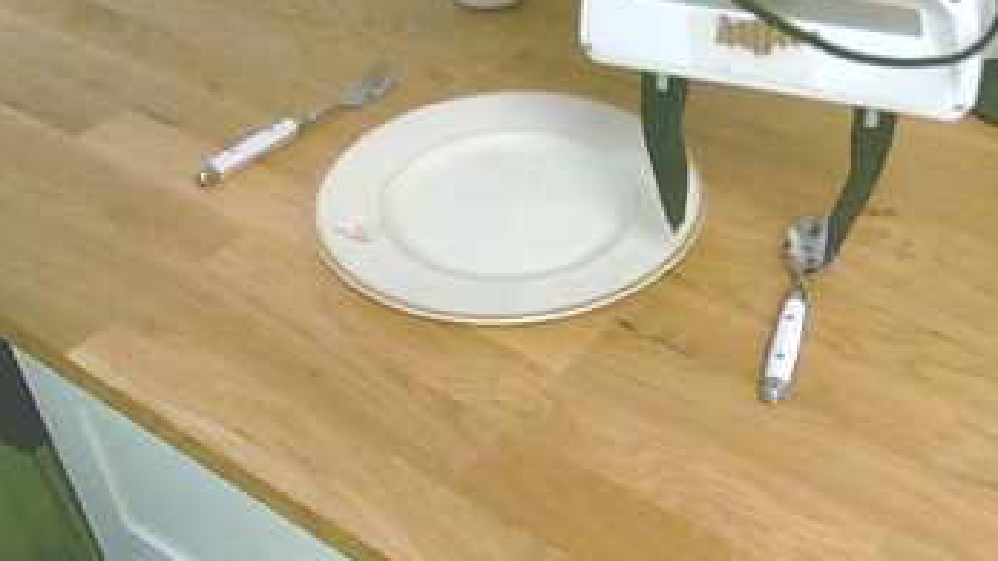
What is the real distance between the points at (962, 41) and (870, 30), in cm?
4.2
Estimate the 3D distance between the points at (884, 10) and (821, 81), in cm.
4.6
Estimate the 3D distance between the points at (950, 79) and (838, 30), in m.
0.056
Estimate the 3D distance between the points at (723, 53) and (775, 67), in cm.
2.6
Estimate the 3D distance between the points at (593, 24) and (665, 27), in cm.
3.9
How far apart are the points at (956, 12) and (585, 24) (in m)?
0.182
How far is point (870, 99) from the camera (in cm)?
54.2
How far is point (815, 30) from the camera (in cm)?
53.3
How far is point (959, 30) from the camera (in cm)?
50.2
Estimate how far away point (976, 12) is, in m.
0.495
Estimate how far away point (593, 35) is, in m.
0.580
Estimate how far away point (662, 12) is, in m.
0.559
